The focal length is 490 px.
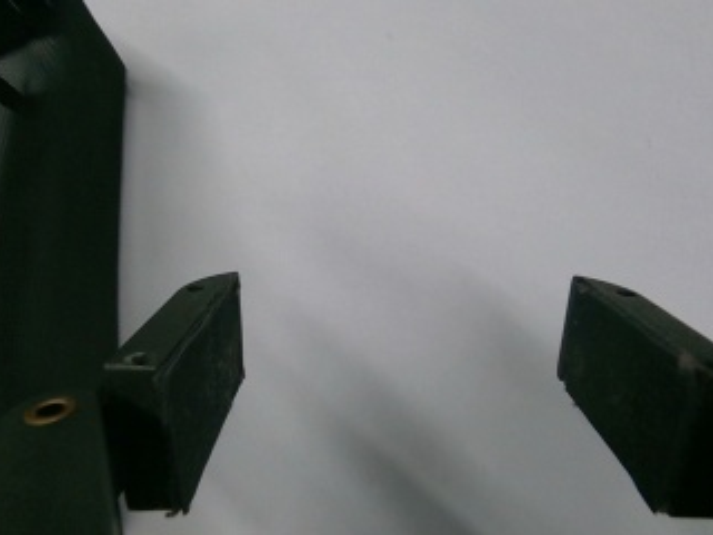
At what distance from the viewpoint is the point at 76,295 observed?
0.15m

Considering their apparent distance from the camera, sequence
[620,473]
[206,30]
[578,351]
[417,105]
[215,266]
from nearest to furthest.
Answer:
[578,351], [620,473], [215,266], [417,105], [206,30]

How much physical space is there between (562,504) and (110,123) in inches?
8.41

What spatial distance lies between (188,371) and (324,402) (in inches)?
3.23

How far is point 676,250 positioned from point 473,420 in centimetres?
9.5

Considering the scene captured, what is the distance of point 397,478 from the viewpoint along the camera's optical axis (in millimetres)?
139

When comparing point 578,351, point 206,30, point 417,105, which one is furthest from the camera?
point 206,30

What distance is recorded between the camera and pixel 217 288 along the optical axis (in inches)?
3.62

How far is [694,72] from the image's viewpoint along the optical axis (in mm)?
209

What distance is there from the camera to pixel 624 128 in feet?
0.64

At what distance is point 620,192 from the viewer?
181 millimetres

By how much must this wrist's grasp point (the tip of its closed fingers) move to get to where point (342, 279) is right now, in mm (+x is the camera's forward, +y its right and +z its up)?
(57, -13, 2)

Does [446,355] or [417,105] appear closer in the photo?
[446,355]

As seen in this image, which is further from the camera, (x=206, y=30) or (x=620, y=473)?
(x=206, y=30)

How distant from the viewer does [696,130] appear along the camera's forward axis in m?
0.19

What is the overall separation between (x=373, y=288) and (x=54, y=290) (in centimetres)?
9.7

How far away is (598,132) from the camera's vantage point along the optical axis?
0.20 m

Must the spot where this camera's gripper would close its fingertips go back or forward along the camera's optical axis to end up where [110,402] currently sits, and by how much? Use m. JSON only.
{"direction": "back", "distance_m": 0.046}

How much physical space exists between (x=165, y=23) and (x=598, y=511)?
0.27 metres

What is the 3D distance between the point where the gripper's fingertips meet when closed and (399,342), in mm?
49

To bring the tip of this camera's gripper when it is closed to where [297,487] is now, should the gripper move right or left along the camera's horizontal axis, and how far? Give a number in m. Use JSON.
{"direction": "left", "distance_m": 0.025}

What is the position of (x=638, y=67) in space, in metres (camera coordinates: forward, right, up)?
(0.213, 0.124, 0.088)

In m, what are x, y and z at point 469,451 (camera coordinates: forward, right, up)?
(0.141, 0.033, -0.054)

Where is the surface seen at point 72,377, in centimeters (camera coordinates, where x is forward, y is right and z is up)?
(13.4, -7.9, -3.1)

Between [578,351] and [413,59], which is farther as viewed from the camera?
[413,59]

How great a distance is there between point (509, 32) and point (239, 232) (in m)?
0.16

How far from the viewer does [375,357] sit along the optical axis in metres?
0.16
